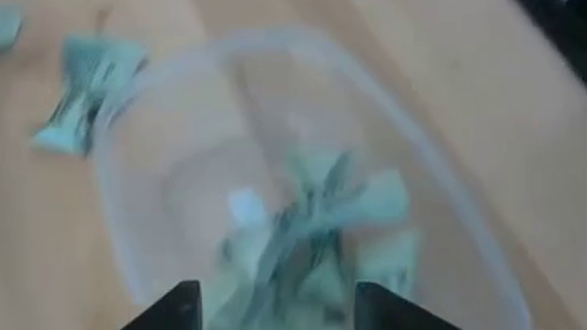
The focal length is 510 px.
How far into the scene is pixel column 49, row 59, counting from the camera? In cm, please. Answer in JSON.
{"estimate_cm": 23}
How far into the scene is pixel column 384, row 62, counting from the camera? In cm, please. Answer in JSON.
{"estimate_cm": 24}
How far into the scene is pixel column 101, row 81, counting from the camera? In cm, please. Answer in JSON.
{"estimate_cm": 22}
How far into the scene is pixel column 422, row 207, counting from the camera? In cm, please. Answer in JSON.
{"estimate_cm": 20}
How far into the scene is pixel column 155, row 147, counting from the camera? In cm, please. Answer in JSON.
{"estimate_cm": 21}
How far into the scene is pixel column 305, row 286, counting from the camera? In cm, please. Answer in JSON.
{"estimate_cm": 18}
